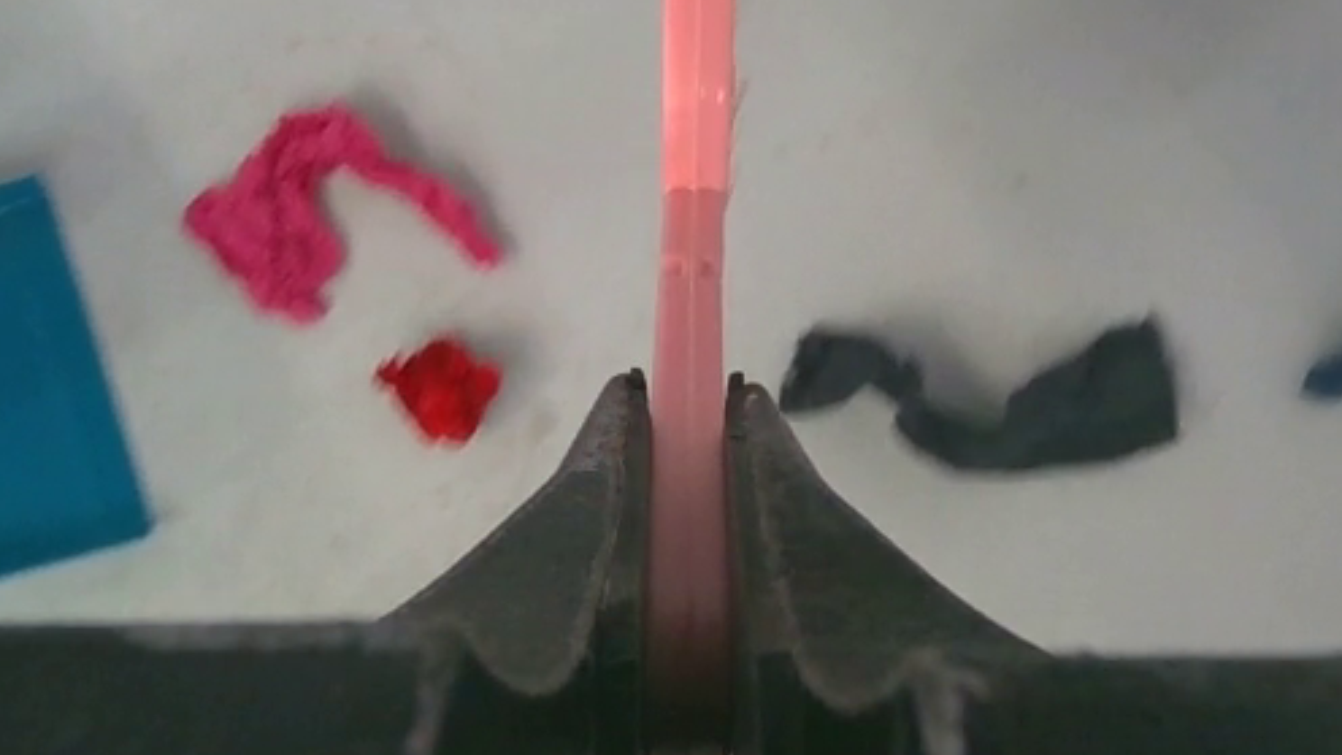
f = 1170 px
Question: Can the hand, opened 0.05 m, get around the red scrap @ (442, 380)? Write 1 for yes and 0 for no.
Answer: 1

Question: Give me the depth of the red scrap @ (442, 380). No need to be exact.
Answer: I'd estimate 37 cm.

